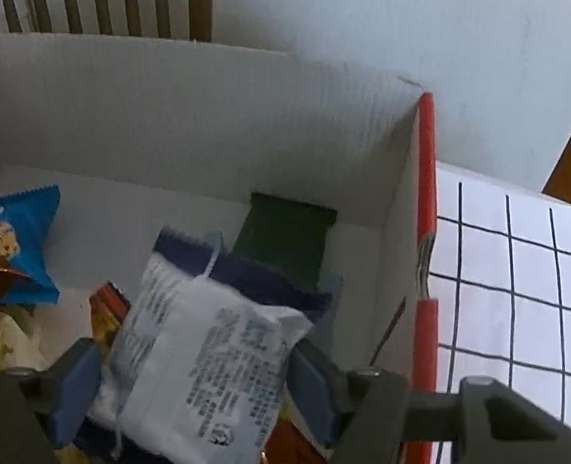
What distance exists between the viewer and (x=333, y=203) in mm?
313

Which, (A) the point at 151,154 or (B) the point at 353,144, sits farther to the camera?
(A) the point at 151,154

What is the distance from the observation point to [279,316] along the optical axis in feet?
0.440

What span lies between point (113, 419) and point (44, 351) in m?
0.153

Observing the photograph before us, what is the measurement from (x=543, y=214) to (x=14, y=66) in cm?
37.9

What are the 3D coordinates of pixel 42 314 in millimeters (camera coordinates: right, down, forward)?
(-137, 48, 263)

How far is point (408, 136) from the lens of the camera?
0.865ft

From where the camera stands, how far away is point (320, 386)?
10.4cm

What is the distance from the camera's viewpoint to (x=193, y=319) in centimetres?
13.4

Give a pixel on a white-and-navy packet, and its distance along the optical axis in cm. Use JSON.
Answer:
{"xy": [206, 367], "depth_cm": 13.0}

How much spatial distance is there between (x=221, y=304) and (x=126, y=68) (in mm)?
183

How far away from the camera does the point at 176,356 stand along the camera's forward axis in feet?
0.427

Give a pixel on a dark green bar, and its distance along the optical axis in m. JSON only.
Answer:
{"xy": [289, 235], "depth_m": 0.292}

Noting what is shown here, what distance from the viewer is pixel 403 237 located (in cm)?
23.3

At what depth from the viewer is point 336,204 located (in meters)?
0.314

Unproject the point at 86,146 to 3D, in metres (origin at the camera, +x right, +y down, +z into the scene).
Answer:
(-0.127, -0.056, 0.308)

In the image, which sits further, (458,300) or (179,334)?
(458,300)

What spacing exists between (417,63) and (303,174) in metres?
0.834

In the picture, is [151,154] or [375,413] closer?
[375,413]
